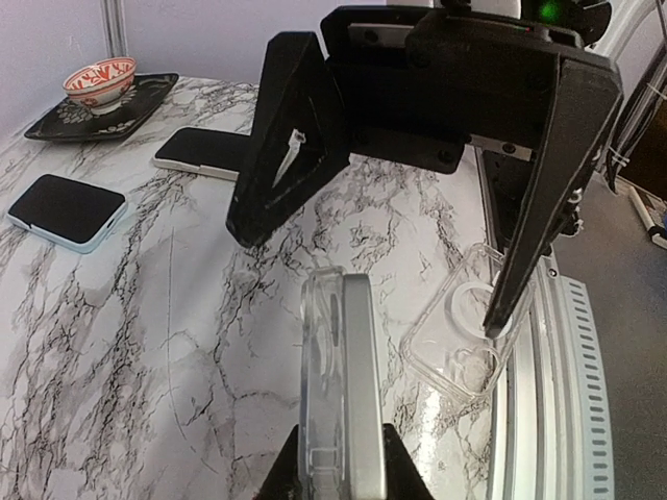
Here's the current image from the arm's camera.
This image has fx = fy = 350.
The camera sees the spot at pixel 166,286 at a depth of 25.6 centimeters.
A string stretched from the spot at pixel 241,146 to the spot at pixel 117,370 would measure 26.4 centimeters.
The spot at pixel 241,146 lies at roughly 36.7 centimeters from the camera.
